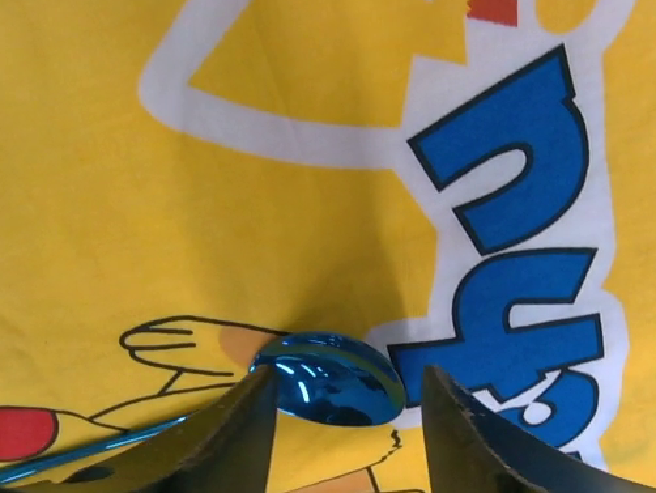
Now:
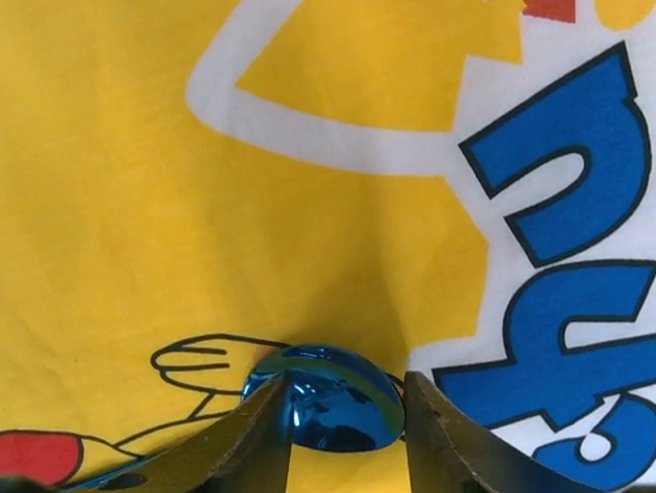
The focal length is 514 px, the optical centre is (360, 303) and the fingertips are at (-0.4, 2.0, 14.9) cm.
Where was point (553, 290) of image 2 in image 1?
[498, 276]
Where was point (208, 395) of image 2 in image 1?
[176, 373]
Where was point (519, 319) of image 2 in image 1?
[467, 302]
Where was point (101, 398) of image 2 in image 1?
[73, 375]
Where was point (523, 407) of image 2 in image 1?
[471, 381]
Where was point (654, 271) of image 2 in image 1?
[590, 257]
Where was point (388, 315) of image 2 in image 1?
[344, 298]
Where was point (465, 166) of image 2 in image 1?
[414, 161]
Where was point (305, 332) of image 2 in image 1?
[268, 314]
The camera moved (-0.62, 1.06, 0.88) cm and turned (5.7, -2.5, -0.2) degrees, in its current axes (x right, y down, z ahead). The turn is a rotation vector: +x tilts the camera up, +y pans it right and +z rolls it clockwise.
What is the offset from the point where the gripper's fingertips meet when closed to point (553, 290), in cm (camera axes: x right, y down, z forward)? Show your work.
In image 1: (498, 276)
Lens distortion: small
With the camera's turn undone = (498, 276) rotated by (-5.7, 2.5, 0.2) degrees = (522, 328)
Disparity in y = 328 - 290 = 38 px
Pixels from centre = 328 - 303 = 25 px
Depth = (focal length × move down - pixels from centre × move ahead) / disparity = (514 × 1.06 - 25 × 0.88) / 38 = (544.84 - 22) / 38 = 522.84 / 38 = 13.8 cm
Right of the camera = (x - centre x) × depth / focal length = (553 - 360) × 13.8 / 514 = 5.2 cm
Down from the camera = (y - centre y) × depth / focal length = (290 - 303) × 13.8 / 514 = -0.3 cm
From the fingertips = (right, down, depth) - fingertips = (5.2, -0.3, 13.8) - (-0.4, 2.0, 14.9) = (5.6, -2.3, -1.1) cm
Is that point where the fingertips would close? no
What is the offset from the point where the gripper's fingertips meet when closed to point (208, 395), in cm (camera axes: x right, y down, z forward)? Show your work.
In image 1: (176, 373)
Lens distortion: small
With the camera's turn undone = (176, 373) rotated by (-5.7, 2.5, 0.2) degrees = (197, 424)
Disparity in y = 424 - 395 = 29 px
Pixels from centre = 424 - 303 = 121 px
Depth = (focal length × move down - pixels from centre × move ahead) / disparity = (514 × 1.06 - 121 × 0.88) / 29 = (544.84 - 106.48) / 29 = 438.36 / 29 = 15.1 cm
Right of the camera = (x - centre x) × depth / focal length = (208 - 360) × 15.1 / 514 = -4.5 cm
Down from the camera = (y - centre y) × depth / focal length = (395 - 303) × 15.1 / 514 = 2.7 cm
From the fingertips = (right, down, depth) - fingertips = (-4.5, 2.7, 15.1) - (-0.4, 2.0, 14.9) = (-4.1, 0.7, 0.2) cm
Is that point where the fingertips would close? maybe
